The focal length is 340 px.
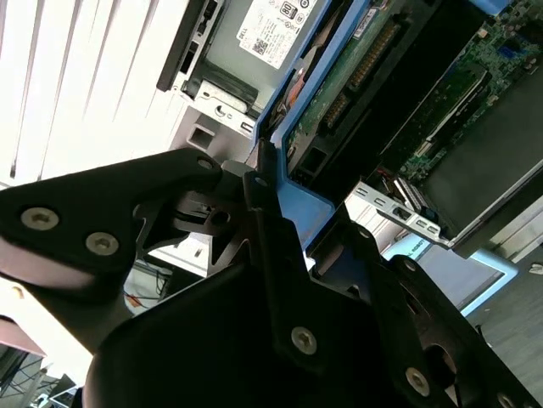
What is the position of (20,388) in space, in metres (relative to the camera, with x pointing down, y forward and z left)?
(1.186, 2.108, 1.581)

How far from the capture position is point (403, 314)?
0.294ft

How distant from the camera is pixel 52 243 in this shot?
0.066 metres

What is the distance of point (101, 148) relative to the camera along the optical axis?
49.8cm

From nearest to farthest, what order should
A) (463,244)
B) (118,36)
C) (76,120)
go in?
(463,244), (118,36), (76,120)

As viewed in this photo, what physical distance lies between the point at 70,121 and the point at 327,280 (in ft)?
1.604

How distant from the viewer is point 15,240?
0.063 metres

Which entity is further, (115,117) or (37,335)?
(115,117)

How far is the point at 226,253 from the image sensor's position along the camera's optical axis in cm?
10.5

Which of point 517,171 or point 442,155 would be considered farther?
point 442,155

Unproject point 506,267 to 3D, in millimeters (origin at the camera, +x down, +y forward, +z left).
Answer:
(110, 557, -396)

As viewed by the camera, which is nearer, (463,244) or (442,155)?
(463,244)

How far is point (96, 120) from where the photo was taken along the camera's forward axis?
47.5 centimetres

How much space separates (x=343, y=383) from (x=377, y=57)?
0.105 m

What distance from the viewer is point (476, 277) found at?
22.73 inches

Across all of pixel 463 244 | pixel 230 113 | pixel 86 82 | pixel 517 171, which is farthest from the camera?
pixel 86 82

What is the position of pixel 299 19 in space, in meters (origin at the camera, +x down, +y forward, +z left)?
(-0.142, 0.263, -0.022)

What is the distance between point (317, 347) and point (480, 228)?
1.139ft

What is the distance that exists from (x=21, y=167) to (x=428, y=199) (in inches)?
23.89

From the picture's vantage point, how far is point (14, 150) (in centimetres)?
50.4

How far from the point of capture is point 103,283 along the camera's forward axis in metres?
0.067

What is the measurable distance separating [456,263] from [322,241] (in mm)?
518

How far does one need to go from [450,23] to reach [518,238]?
587mm
